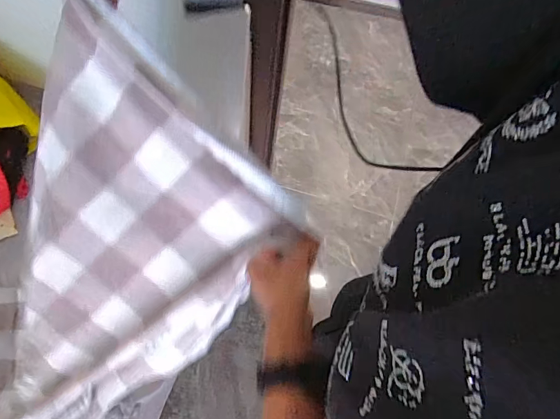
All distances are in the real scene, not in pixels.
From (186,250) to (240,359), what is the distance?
0.899m

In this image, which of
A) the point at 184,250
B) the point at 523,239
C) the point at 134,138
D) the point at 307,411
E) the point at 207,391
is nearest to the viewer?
the point at 523,239

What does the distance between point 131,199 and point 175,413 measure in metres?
0.989

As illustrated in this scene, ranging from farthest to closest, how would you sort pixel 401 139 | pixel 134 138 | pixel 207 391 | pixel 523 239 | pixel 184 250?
1. pixel 401 139
2. pixel 207 391
3. pixel 184 250
4. pixel 134 138
5. pixel 523 239

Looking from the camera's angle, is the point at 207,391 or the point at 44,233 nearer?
the point at 44,233

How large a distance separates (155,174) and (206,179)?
0.069 metres

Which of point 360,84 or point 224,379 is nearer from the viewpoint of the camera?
point 224,379

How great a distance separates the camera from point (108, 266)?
1.798 feet

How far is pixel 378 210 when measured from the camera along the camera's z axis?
1647 millimetres

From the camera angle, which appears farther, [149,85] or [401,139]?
[401,139]

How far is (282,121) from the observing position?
1863 mm

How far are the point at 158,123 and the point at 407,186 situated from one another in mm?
1453

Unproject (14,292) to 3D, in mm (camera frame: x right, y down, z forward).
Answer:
(-562, 175, 787)

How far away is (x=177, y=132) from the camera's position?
461mm

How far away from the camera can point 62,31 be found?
0.434 m

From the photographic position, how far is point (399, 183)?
69.13 inches

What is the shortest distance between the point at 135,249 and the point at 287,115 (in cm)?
144.5

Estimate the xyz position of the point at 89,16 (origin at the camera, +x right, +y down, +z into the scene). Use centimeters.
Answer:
(-20.3, -20.6, 41.1)

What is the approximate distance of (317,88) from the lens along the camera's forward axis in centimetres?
190.3

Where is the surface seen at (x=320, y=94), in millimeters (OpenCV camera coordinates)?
(177, -524, 1889)

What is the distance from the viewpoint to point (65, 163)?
0.499 metres

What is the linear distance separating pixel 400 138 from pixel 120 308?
158.7cm

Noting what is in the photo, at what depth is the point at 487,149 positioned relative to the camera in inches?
9.44
